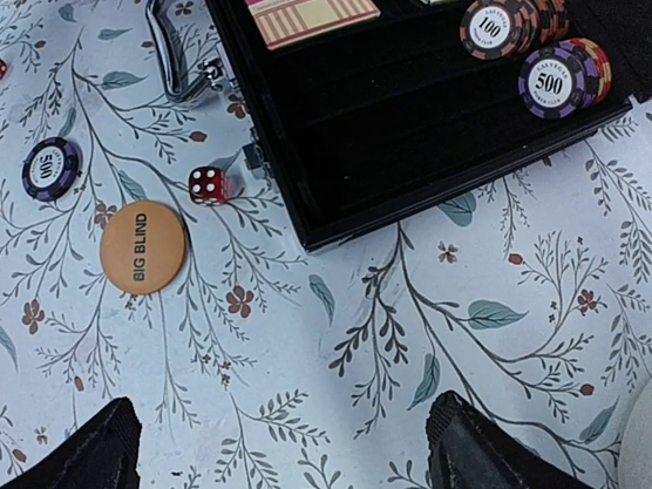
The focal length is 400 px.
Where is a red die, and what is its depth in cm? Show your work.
Pixel: (204, 180)
Opposite edges: (207, 167), (207, 203)
Span in the image = 203 - 167 = 36 px
Real span ≈ 1.7 cm
Depth = focal length * real span / span in the image = 400 * 1.7 / 36 = 18.9 cm
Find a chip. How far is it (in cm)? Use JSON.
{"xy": [51, 165], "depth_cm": 21.0}
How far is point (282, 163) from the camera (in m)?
0.17
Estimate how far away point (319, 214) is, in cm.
15.8
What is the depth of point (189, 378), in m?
0.18
